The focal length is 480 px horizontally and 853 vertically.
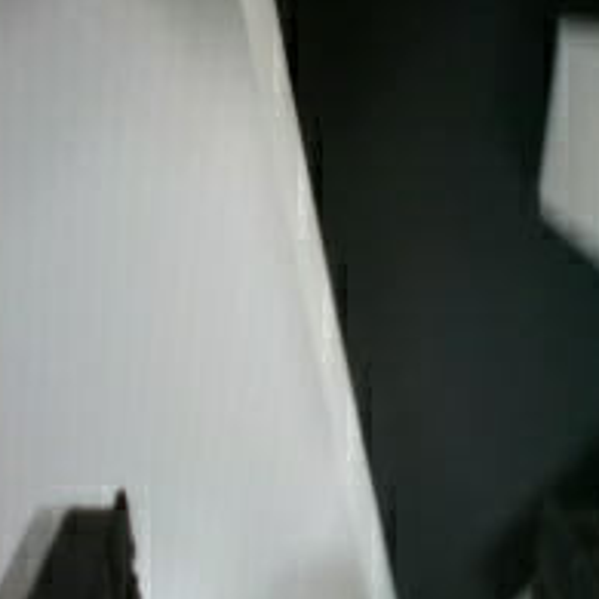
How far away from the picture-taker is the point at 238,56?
0.470 ft

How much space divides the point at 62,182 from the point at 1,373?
0.04 metres

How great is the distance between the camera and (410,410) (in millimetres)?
168

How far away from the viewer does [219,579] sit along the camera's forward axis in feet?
0.58

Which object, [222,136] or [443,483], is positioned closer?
[222,136]

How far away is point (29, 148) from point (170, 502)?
0.258 feet

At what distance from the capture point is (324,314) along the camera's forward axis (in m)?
0.16

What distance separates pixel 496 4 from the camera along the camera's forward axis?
0.468 feet

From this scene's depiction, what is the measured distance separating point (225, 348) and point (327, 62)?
0.06m

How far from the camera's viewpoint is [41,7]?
5.45 inches

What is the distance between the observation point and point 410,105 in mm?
148

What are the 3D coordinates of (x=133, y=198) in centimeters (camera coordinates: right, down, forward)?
(-5.1, -1.8, 15.1)

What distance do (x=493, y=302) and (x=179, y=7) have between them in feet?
0.37

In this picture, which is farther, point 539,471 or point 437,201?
point 539,471

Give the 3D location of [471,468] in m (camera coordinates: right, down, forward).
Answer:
(0.061, 0.034, 0.173)

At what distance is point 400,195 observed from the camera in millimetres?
153

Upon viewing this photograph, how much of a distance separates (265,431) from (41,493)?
0.08 m

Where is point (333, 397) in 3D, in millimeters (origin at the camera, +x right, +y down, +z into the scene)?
(12, 19, 166)

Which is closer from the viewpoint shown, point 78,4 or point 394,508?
point 78,4

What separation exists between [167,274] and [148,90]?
3.3 cm

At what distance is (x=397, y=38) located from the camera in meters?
0.14
